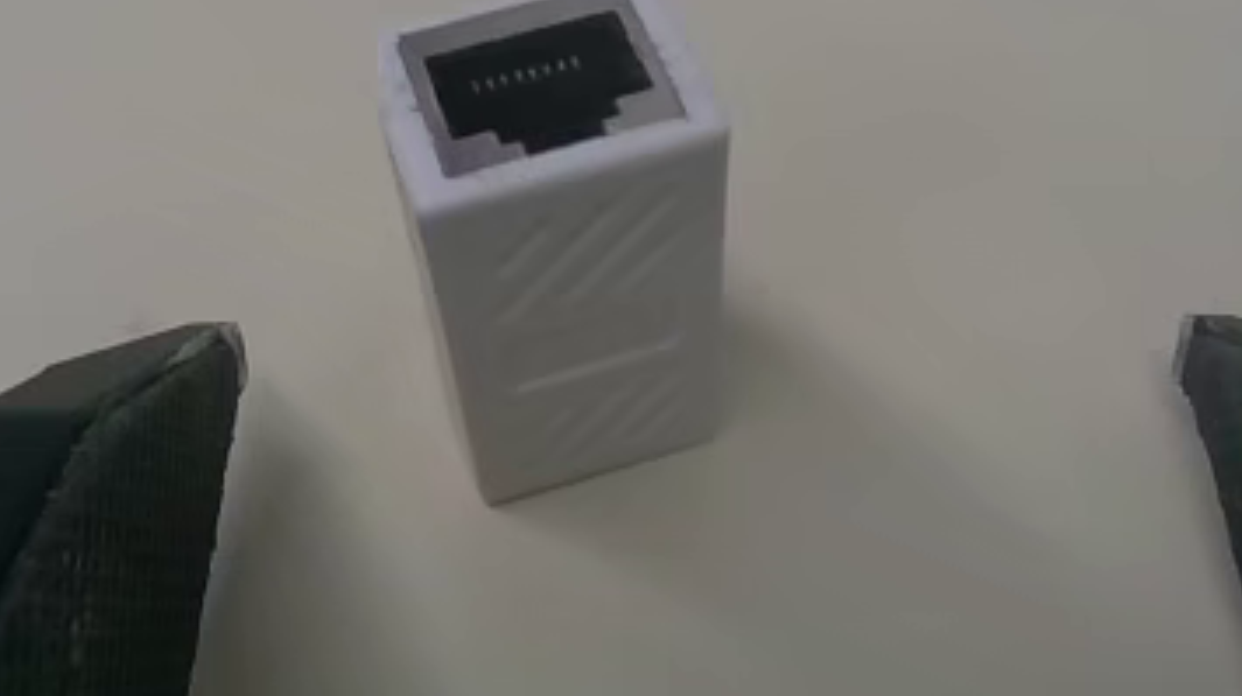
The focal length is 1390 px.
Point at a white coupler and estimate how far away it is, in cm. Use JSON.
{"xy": [558, 229], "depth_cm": 8.8}
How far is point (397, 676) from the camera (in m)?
0.099
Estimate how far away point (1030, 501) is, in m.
0.106
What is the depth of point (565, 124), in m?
0.090
